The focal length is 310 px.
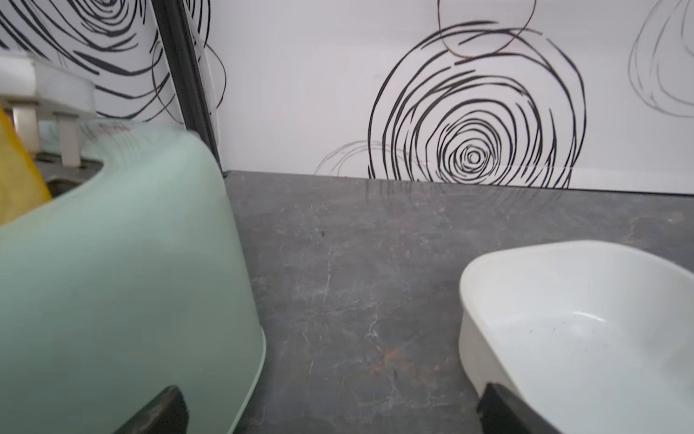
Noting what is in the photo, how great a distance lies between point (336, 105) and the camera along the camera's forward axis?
48.7cm

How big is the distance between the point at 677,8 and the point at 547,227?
0.977 feet

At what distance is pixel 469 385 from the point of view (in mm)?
224

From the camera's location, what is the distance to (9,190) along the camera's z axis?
0.293ft

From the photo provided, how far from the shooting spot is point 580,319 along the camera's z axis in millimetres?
276

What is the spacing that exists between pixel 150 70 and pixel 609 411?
22.62 inches

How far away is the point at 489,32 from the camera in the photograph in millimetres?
430

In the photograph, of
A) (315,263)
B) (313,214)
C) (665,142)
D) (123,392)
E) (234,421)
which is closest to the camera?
(123,392)

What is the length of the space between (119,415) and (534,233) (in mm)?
400

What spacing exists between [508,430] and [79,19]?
46.3cm

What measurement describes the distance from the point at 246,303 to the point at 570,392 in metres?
0.228

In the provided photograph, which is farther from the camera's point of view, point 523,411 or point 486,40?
point 486,40

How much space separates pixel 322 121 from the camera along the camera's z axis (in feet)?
1.640

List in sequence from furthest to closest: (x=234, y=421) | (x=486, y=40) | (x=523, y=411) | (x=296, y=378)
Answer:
(x=486, y=40) > (x=296, y=378) > (x=234, y=421) > (x=523, y=411)

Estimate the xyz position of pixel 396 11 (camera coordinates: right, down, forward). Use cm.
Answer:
(6.4, -25.7, 42.6)

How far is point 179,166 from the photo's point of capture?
0.136 metres

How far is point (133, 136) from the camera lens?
145 mm

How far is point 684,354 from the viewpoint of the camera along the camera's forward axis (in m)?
0.233

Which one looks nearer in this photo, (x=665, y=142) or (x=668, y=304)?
(x=668, y=304)

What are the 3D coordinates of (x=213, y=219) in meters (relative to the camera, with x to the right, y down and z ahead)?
(-0.067, 0.001, 0.153)

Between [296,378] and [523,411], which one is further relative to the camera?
[296,378]

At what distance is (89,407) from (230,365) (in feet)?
0.280

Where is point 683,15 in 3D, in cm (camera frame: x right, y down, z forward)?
(40.8, -23.0, 40.6)
